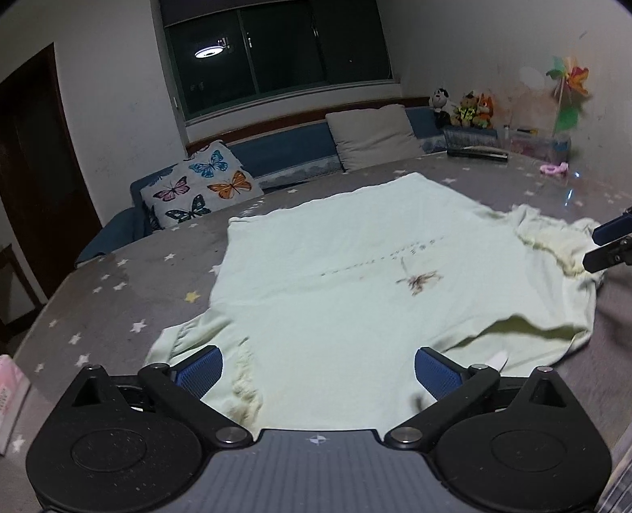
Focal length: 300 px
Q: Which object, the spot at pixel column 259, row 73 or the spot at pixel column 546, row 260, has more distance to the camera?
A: spot at pixel column 259, row 73
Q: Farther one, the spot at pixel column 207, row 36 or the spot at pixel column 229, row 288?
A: spot at pixel column 207, row 36
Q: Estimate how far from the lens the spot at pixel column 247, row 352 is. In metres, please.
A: 0.23
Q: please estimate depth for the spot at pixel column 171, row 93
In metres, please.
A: 1.75
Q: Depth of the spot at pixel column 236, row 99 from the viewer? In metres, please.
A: 2.37
